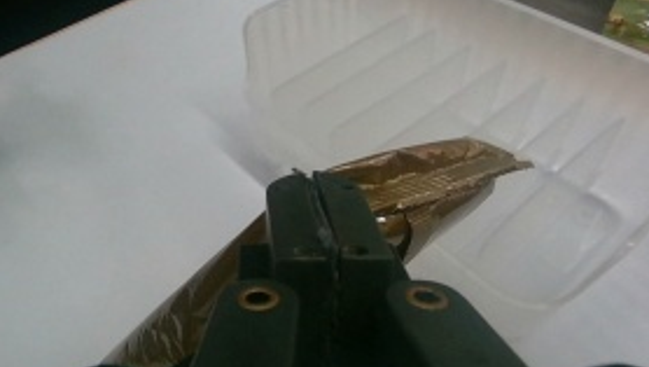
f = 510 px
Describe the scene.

A dark gripper is at a shiny gold-brown wrapped package with a crimped end. Behind it, a translucent, ribbed plastic tray rests on a white surface. The background at the top corners is dark on the left and partly green on the right.

I'm trying to figure out if the point at (59,10) or the point at (605,50) is closer to the camera. Which?

That's the point at (605,50).

What depth would a depth sensor at the camera report for the tray @ (519,57) in millimetres?

It's 324 millimetres away.

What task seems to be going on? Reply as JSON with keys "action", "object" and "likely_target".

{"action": "grasping or moving", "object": "shiny gold-brown wrapped package", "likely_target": "translucent plastic tray"}

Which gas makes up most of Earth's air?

Nitrogen

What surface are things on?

They are on a plain white surface.

Is the point at (365,92) out past 430 millimetres from the camera?

no

